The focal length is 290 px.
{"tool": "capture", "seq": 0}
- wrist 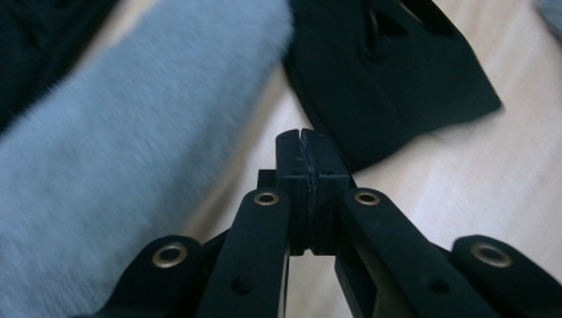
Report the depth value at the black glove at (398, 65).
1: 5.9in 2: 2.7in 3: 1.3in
1: 5.9in
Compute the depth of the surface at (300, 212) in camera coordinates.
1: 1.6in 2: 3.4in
2: 3.4in
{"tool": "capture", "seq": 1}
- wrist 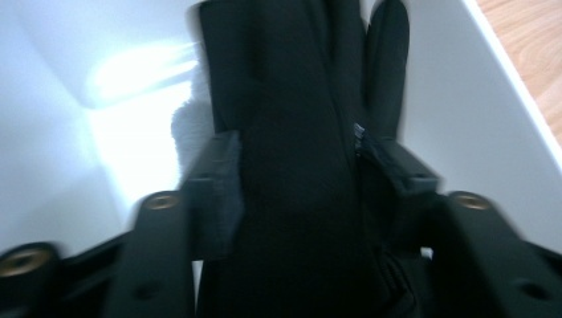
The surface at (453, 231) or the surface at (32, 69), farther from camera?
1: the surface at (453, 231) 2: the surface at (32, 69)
2: the surface at (32, 69)
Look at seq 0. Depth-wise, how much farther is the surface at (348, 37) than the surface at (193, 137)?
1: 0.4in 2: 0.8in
2: 0.8in
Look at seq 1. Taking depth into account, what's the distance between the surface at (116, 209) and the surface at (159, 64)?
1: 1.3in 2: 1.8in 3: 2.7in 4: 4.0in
4: 4.0in
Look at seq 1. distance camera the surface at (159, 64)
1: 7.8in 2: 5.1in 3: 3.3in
1: 7.8in
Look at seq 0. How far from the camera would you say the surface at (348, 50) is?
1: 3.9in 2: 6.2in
2: 6.2in
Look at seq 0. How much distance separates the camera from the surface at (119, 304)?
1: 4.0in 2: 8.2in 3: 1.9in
3: 1.9in
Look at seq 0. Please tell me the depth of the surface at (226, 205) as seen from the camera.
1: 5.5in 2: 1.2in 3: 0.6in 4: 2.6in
1: 5.5in
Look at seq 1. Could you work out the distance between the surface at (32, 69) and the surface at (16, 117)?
1.3in.
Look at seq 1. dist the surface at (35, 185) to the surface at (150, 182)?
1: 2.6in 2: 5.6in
1: 2.6in
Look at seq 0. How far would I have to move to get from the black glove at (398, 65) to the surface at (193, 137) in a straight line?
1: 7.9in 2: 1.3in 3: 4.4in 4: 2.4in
3: 4.4in
